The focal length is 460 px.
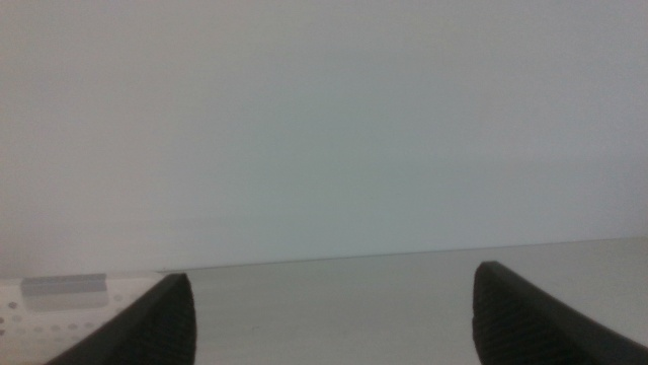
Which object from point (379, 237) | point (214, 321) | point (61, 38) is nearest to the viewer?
point (61, 38)

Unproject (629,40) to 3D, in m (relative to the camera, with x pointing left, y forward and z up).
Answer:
(-0.415, 0.623, 0.193)

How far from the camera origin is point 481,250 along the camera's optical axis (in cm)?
77.0

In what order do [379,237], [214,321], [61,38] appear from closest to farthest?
[61,38] → [214,321] → [379,237]

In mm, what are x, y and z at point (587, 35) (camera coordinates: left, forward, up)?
(-349, 608, 193)

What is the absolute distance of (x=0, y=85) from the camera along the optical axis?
19.96 inches

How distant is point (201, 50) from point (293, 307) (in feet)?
1.172

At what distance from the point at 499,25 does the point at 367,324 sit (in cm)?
42.4

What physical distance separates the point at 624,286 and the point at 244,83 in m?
0.656

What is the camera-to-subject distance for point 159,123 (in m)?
0.561

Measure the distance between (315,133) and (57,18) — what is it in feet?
1.027

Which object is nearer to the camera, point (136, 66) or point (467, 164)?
point (136, 66)

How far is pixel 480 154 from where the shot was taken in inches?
26.09

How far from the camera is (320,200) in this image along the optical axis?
0.649 m

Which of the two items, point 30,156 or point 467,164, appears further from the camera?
point 467,164

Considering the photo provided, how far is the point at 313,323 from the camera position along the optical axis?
0.616 meters

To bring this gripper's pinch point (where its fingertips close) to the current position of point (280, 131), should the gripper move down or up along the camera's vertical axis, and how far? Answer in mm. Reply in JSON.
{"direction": "up", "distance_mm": 97}

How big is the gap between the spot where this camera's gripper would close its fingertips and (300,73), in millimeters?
472

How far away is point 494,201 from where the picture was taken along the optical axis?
0.713m

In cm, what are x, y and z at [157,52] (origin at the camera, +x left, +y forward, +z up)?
(18.9, 52.3, 14.8)

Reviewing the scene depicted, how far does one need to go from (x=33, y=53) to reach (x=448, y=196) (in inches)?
22.04

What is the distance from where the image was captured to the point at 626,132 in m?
0.695

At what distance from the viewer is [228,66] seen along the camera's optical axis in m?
0.544

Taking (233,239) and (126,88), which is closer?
(126,88)

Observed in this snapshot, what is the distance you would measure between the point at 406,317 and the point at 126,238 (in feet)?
1.308

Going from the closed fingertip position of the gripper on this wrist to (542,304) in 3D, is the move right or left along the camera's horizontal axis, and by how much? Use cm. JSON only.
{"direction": "right", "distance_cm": 4.0}

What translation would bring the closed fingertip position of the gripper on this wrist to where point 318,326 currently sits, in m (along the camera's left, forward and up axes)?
(0.011, 0.493, -0.161)
